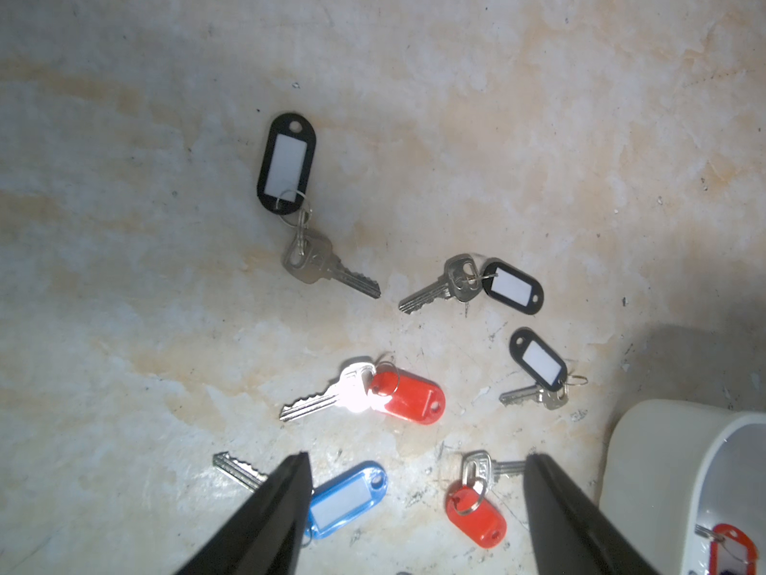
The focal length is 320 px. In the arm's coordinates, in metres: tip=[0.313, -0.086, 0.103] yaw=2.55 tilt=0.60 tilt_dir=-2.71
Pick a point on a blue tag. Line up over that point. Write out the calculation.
Blue tag: pixel (340, 501)
Spot straight below the gripper: (375, 390)
Gap right in the picture ≈ -0.017 m
Gap up in the picture ≈ -0.055 m
Picture right, in the arm's axes = (cos(yaw), sin(yaw)) = (cos(2.55), sin(2.55)) = (-0.830, 0.558)
Picture up, in the arm's axes = (-sin(yaw), cos(yaw)) = (-0.558, -0.830)
Move = gap right · picture right + gap up · picture up = -0.017 · (-0.830, 0.558) + (-0.055) · (-0.558, -0.830) = (0.045, 0.036) m
New position = tip + move = (0.313, -0.086) + (0.045, 0.036) = (0.358, -0.050) m
Distance to move = √(0.045² + 0.036²) = 0.058 m
Lined up to begin with (within 0.02 m)? 0.058 ≥ 0.02, so no
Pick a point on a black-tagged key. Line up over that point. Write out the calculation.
Black-tagged key: pixel (533, 354)
Spot straight below the gripper: (375, 390)
Gap right in the picture ≈ 0.103 m
Gap up in the picture ≈ 0.011 m
Picture right, in the arm's axes = (cos(yaw), sin(yaw)) = (cos(2.55), sin(2.55)) = (-0.830, 0.558)
Picture up, in the arm's axes = (-sin(yaw), cos(yaw)) = (-0.558, -0.830)
Move = gap right · picture right + gap up · picture up = 0.103 · (-0.830, 0.558) + 0.011 · (-0.558, -0.830) = (-0.092, 0.048) m
New position = tip + move = (0.313, -0.086) + (-0.092, 0.048) = (0.221, -0.038) m
Distance to move = √((-0.092)² + 0.048²) = 0.104 m
Lined up to begin with (within 0.02 m)? 0.104 ≥ 0.02, so no
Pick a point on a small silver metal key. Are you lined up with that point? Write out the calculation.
Small silver metal key: pixel (315, 264)
Spot straight below the gripper: (375, 390)
Gap right in the picture ≈ -0.032 m
Gap up in the picture ≈ 0.063 m
Picture right, in the arm's axes = (cos(yaw), sin(yaw)) = (cos(2.55), sin(2.55)) = (-0.830, 0.558)
Picture up, in the arm's axes = (-sin(yaw), cos(yaw)) = (-0.558, -0.830)
Move = gap right · picture right + gap up · picture up = -0.032 · (-0.830, 0.558) + 0.063 · (-0.558, -0.830) = (-0.009, -0.070) m
New position = tip + move = (0.313, -0.086) + (-0.009, -0.070) = (0.304, -0.156) m
Distance to move = √((-0.009)² + (-0.070)²) = 0.071 m
Lined up (within 0.02 m)? 0.071 ≥ 0.02, so no
